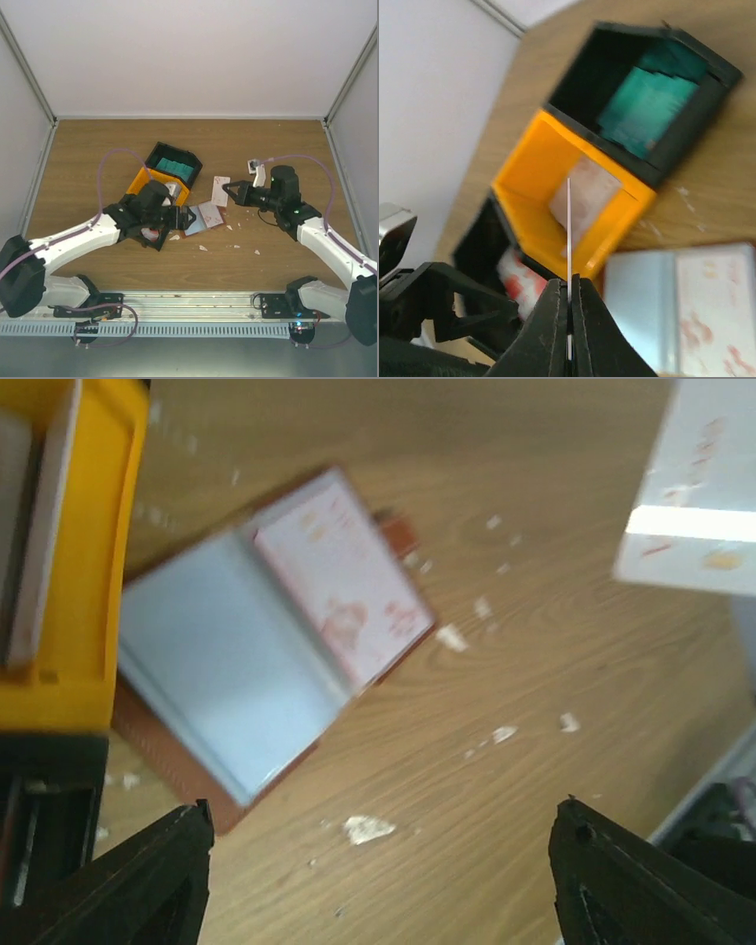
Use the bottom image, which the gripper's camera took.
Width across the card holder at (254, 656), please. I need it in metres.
0.098 metres
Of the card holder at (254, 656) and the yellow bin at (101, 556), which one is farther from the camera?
The card holder
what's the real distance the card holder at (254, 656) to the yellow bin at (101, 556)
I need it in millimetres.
71 millimetres
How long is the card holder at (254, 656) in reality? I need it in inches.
6.0 inches
